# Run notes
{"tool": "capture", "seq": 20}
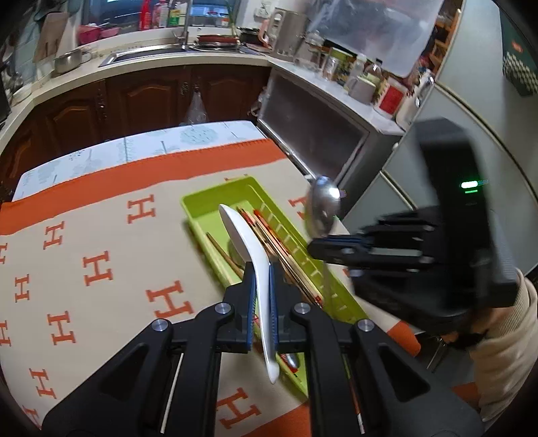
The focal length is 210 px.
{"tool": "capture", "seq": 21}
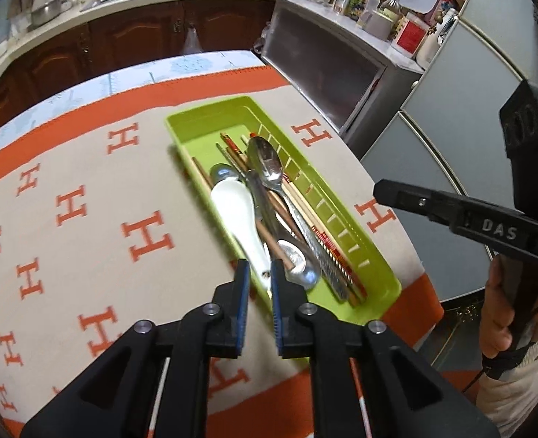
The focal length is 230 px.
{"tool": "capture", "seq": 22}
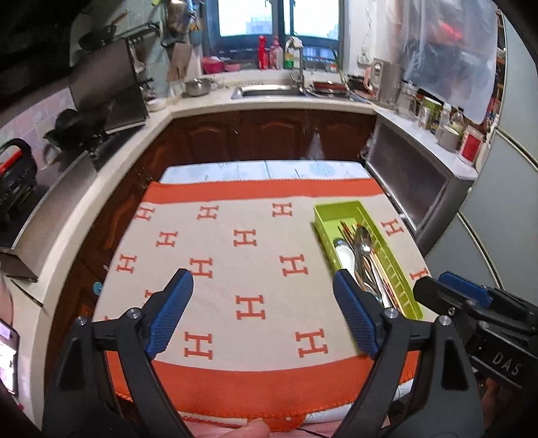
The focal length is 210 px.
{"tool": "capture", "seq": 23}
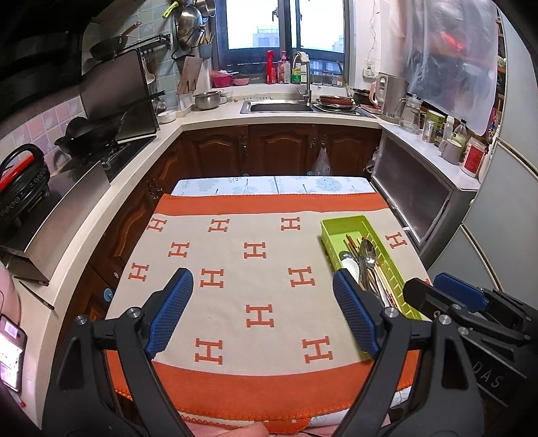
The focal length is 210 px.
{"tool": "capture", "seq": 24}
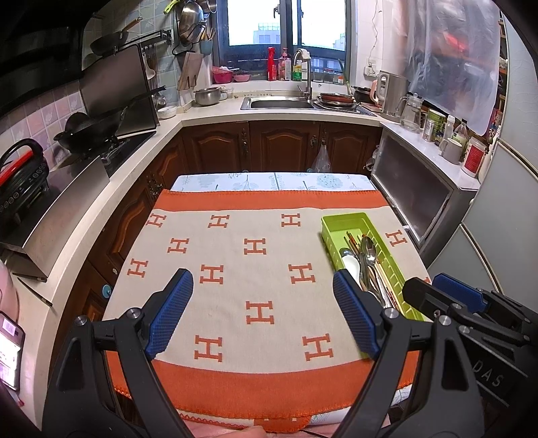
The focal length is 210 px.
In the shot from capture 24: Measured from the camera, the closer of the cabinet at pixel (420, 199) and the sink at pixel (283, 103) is the cabinet.
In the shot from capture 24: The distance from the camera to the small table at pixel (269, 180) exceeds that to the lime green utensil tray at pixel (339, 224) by 7.4 in.
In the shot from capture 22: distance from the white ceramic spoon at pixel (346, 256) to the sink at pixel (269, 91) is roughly 45.2 in
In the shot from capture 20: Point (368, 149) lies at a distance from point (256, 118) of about 26.1 in.
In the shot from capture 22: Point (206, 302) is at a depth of 12.6 in.
